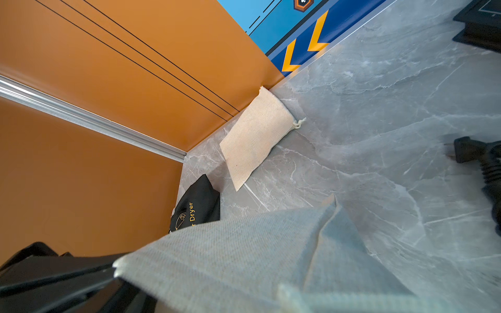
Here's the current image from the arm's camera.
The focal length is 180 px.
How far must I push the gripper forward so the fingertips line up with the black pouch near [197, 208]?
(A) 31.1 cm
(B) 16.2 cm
A
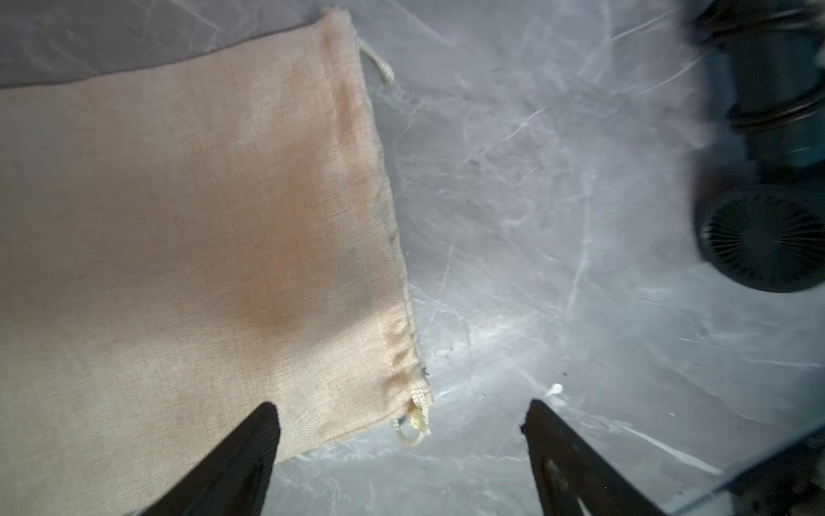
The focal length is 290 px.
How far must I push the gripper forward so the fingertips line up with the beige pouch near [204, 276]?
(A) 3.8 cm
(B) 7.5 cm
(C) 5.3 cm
B
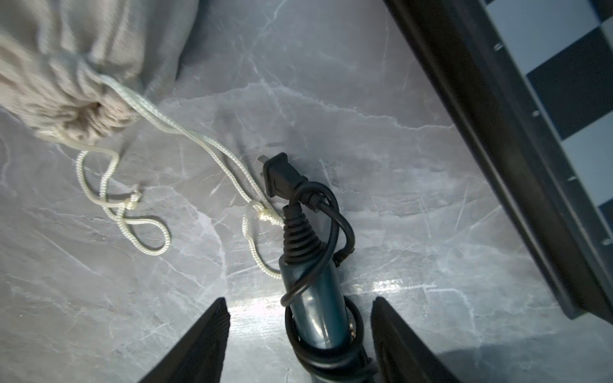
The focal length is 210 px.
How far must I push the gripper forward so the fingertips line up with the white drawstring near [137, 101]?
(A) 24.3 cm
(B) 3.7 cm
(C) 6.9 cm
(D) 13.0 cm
B
